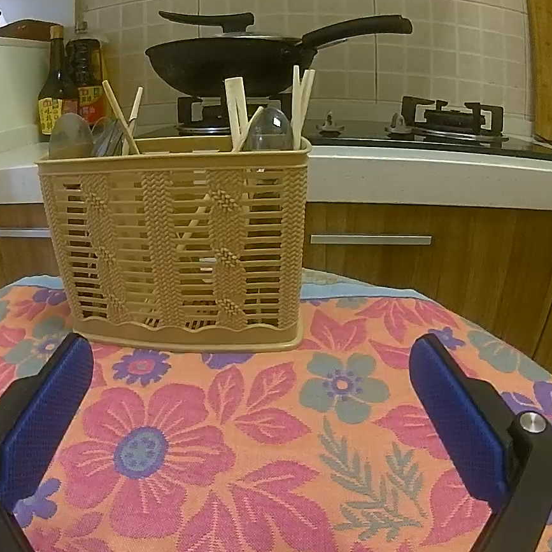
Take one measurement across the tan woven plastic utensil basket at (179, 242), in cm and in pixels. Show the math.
Real size ≈ 16.3 cm
Opposite edges: (165, 348), (174, 137)
Size in the image = √((174 − 165)² + (348 − 137)²) = 211 px
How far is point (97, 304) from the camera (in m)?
0.28
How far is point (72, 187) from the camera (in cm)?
23.9
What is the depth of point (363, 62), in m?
0.89
